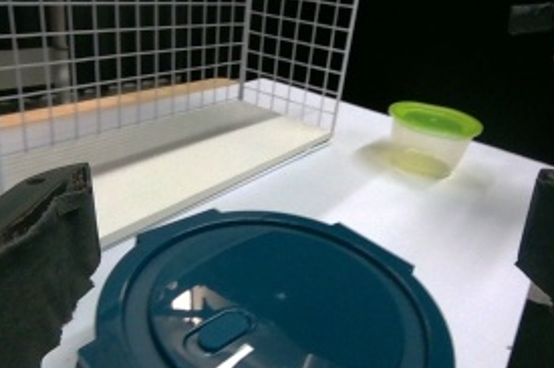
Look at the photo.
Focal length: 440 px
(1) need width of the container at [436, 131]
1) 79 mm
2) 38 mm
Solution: 1)
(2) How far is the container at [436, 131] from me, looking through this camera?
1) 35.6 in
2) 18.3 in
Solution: 2)
